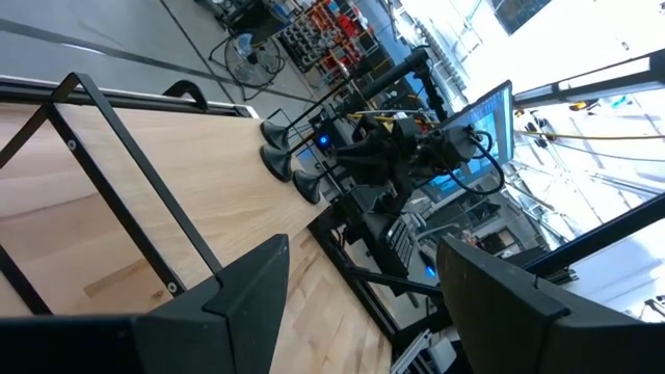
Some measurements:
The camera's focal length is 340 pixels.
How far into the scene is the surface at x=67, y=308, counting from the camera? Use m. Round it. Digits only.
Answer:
0.3
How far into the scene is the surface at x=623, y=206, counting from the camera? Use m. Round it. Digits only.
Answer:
3.6
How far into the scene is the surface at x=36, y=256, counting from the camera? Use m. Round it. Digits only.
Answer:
0.3
